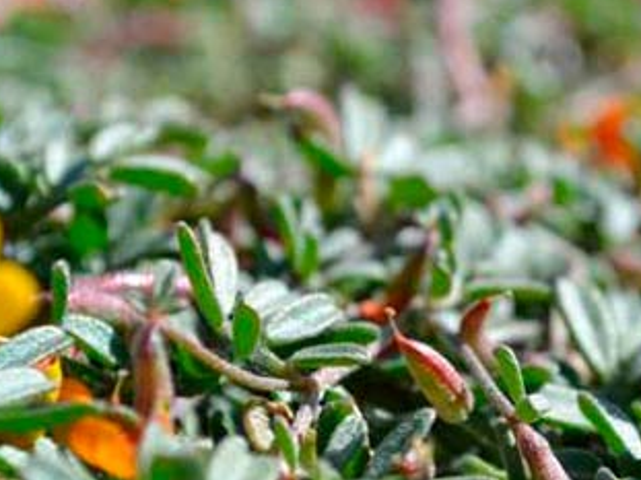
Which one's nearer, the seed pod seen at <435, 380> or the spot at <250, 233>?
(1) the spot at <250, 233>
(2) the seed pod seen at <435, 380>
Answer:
2
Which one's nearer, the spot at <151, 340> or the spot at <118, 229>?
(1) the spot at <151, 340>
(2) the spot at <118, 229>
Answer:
1
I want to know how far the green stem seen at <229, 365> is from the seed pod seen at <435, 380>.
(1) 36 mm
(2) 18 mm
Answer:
2
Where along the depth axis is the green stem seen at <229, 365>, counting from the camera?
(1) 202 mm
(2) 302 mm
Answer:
1
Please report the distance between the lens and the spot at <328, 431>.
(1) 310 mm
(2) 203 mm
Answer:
2
